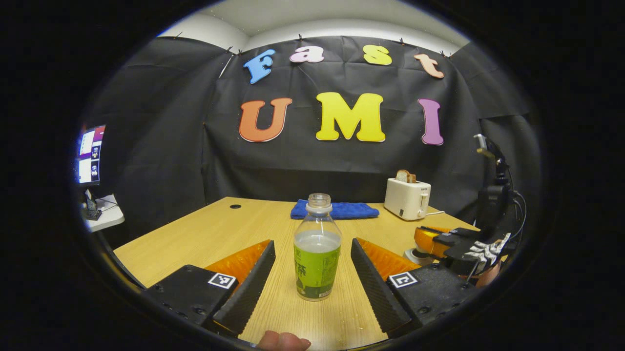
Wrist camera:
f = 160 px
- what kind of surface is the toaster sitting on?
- a light wooden tabletop
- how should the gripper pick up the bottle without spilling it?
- grip gently and keep it upright
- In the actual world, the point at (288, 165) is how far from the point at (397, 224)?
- 55.7 cm
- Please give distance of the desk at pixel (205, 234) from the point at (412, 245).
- 59.3 cm
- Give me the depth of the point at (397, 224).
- 47.9 cm
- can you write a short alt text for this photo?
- a two-jawed gripper reaches toward a bottle with a green label, with colorful letters hanging on a dark backdrop behind it.
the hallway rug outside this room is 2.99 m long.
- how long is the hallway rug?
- the hallway rug is 2.99 m long.
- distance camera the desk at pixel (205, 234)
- 35.5 cm
